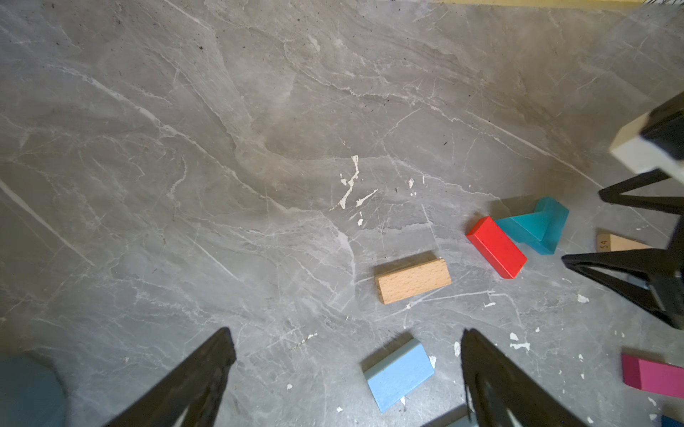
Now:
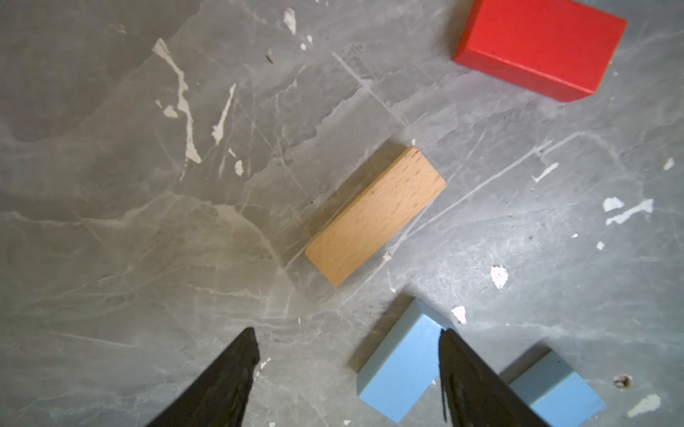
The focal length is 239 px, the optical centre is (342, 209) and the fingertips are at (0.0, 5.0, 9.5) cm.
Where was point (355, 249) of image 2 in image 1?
[401, 290]
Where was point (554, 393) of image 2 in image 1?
out of view
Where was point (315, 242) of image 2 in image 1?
[383, 276]
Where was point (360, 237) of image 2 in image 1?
[406, 285]
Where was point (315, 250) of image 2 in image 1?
[382, 279]
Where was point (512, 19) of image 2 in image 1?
[491, 234]
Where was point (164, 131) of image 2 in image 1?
[336, 186]
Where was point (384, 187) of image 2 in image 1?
[426, 268]
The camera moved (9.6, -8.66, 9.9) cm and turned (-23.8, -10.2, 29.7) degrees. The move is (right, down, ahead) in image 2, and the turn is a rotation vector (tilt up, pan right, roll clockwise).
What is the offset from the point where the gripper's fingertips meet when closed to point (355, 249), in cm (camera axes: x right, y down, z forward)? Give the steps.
In image 1: (401, 290)
Lens distortion: small
Without the rotation = (401, 290) rotated by (23.8, 10.2, -29.7) degrees = (454, 141)
Disparity in y = 141 − 249 = -108 px
Pixels from centre = 141 − 209 = -68 px
Depth = (focal length × move down − pixels from centre × move ahead) / disparity = (239 × (-8.66) − (-68) × 9.9) / (-108) = (-2069.74 − (-673.2)) / (-108) = -1396.54 / (-108) = 12.9 cm
Right of the camera = (x − centre x) × depth / focal length = (355 − 342) × 12.9 / 239 = 0.7 cm
Down from the camera = (y − centre y) × depth / focal length = (249 − 209) × 12.9 / 239 = 2.2 cm
Offset = (right, down, depth) − fingertips = (0.7, 2.2, 12.9) − (0.0, 5.0, 9.5) = (0.7, -2.8, 3.4) cm
Between the fingers? no
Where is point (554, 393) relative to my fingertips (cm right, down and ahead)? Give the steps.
In image 1: out of view, so can't triangulate
Depth by eye ≈ 12.8 cm
Right of the camera ≈ 11.4 cm
Down from the camera ≈ 9.3 cm
Offset = (right, down, depth) − fingertips = (11.4, 9.3, 12.8) − (0.0, 5.0, 9.5) = (11.4, 4.3, 3.3) cm
Between the fingers? no
